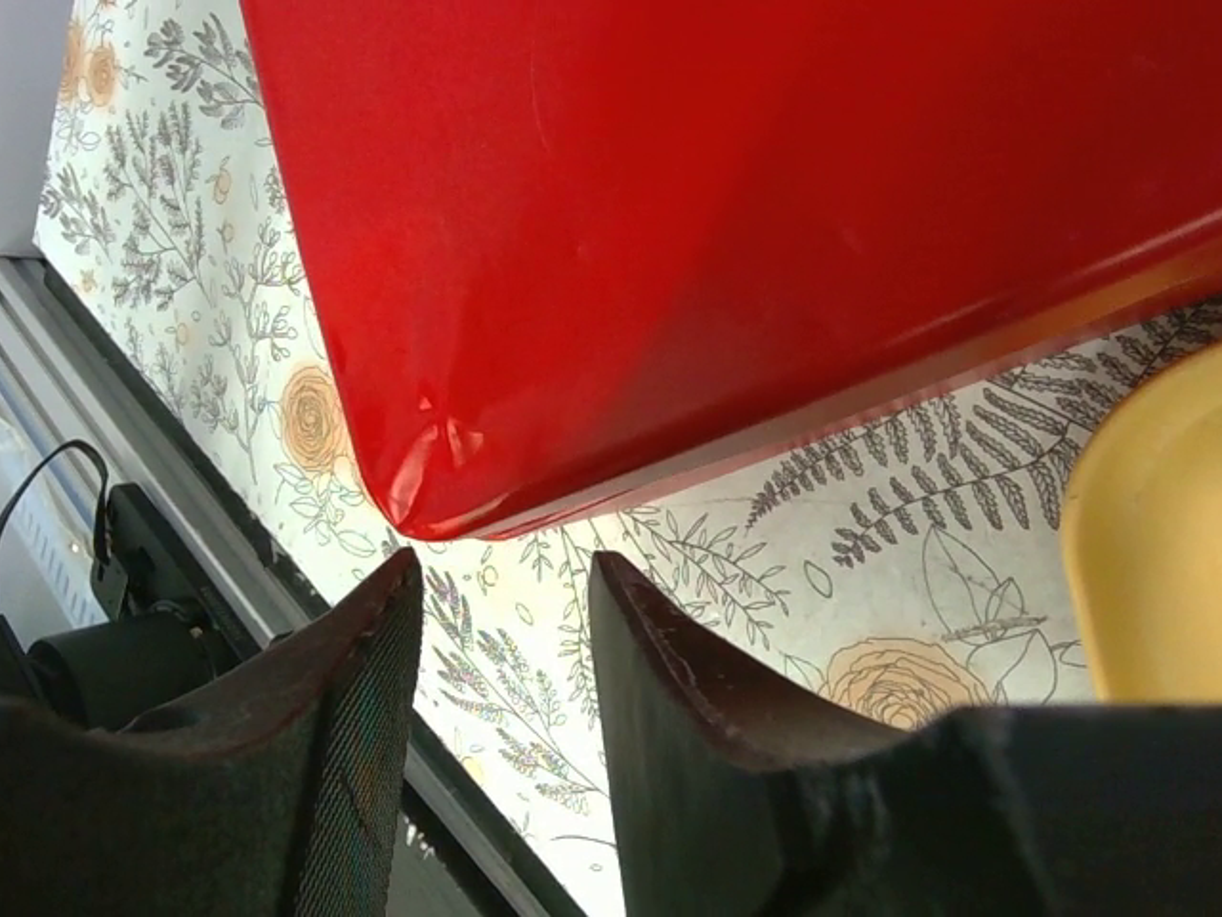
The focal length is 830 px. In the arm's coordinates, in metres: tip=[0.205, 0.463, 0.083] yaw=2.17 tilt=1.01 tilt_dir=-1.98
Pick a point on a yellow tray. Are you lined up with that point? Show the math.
Yellow tray: at (1186, 558)
Where the gripper would land, going straight down: (704, 522)
Error right in the picture ≈ 0.095 m
Error up in the picture ≈ 0.002 m
Picture right, in the arm's axes = (cos(yaw), sin(yaw)) = (cos(2.17), sin(2.17)) = (-0.564, 0.826)
Picture up, in the arm's axes = (-sin(yaw), cos(yaw)) = (-0.826, -0.564)
Move = error right × picture right + error up × picture up = 0.095 × (-0.564, 0.826) + 0.002 × (-0.826, -0.564) = (-0.055, 0.077) m
Target = tip + move = (0.205, 0.463) + (-0.055, 0.077) = (0.150, 0.540) m
Distance to move = √((-0.055)² + 0.077²) = 0.095 m
Lined up (within 0.02 m)? 0.095 ≥ 0.02, so no
